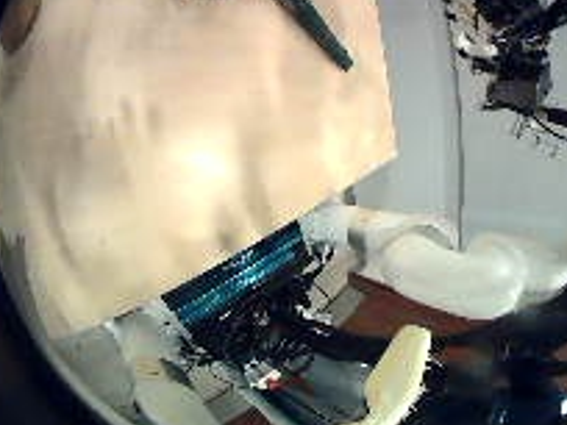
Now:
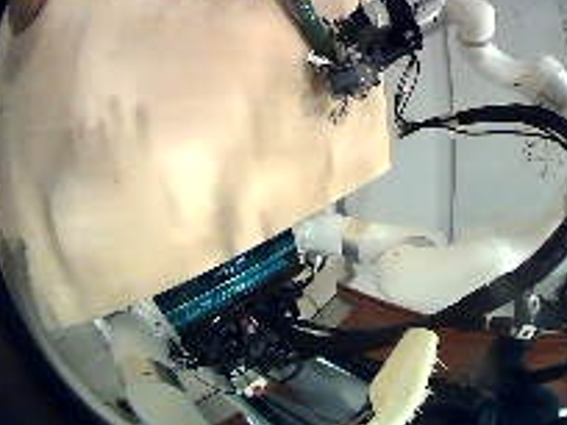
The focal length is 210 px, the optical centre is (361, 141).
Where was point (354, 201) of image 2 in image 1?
[363, 189]
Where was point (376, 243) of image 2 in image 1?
[383, 232]
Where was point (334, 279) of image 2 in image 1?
[345, 267]
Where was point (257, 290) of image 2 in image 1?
[265, 283]
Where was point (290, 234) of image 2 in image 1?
[296, 226]
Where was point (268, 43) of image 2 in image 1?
[262, 36]
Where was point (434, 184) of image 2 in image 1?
[442, 170]
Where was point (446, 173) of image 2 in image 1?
[453, 158]
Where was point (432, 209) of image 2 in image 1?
[440, 195]
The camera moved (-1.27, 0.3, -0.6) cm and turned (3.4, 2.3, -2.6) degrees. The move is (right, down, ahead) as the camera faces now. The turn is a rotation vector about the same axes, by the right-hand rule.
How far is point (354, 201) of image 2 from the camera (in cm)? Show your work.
In image 1: (363, 189)
Lens distortion: small
Without the rotation = (363, 189) rotated by (-3.4, -2.3, 2.6) degrees = (352, 202)
Parallax in x = 352 − 354 = -2 px, too small to triangulate
Depth ≈ 146.3 cm
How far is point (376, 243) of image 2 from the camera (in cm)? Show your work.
In image 1: (383, 232)
Lens distortion: too large to triangulate
Depth ≈ 36.3 cm
